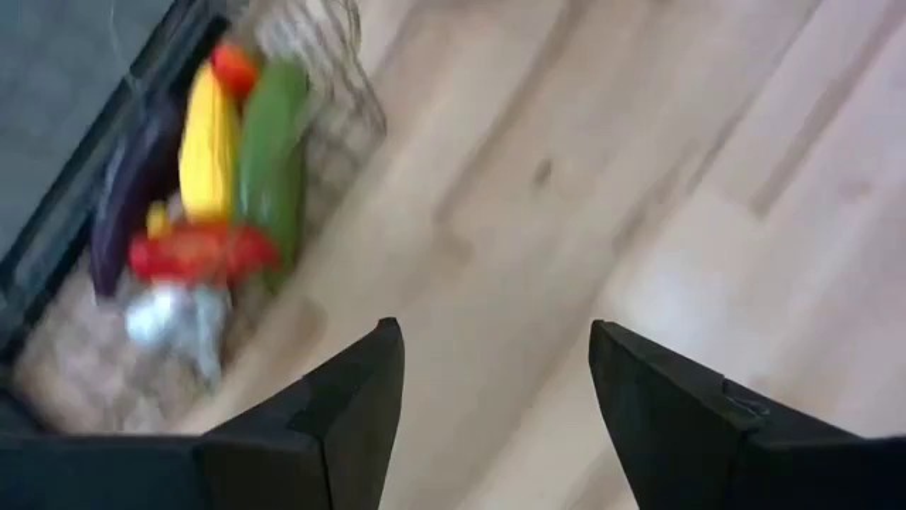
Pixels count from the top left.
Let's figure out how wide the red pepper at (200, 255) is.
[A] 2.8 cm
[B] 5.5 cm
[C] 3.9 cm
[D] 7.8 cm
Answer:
[C]
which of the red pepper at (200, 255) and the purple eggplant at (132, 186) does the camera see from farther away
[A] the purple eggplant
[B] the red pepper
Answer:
[A]
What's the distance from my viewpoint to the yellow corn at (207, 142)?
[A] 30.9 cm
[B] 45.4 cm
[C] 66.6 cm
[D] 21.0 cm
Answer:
[A]
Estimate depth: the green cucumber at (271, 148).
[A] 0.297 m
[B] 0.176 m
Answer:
[A]
